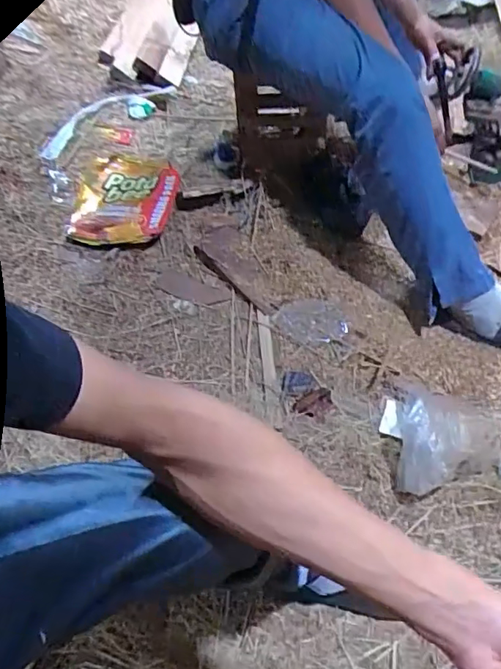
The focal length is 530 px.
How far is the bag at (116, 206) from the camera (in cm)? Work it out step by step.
Endpoints: (76, 197), (176, 197)
Actual size: about 23.3 cm
Size in pixels = 176 - 76 = 100 px
Depth = focal length * actual size / size in pixels = 530 * 23.3 / 100 = 123.5 cm
